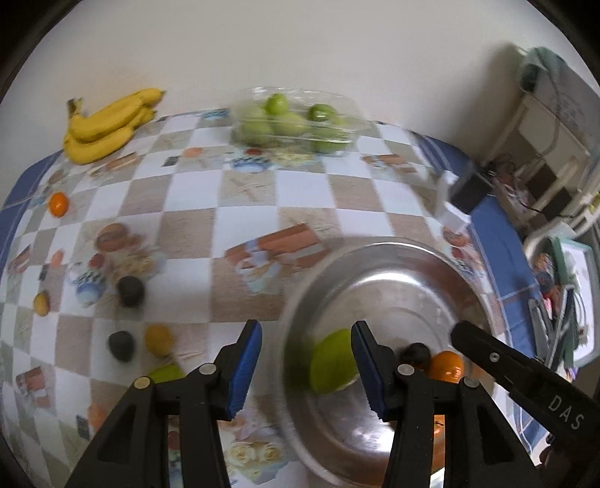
I need to know which of the surface at (135, 133) and the green fruit at (332, 362) is farther from the camera. the surface at (135, 133)
I need to know which of the surface at (279, 184) and the surface at (420, 292) is farther from the camera. the surface at (279, 184)
I need to know which of the surface at (154, 362) and the surface at (265, 99) is farther from the camera. the surface at (265, 99)
I need to know which of the surface at (343, 227) and the surface at (344, 90) is farther from the camera. the surface at (344, 90)
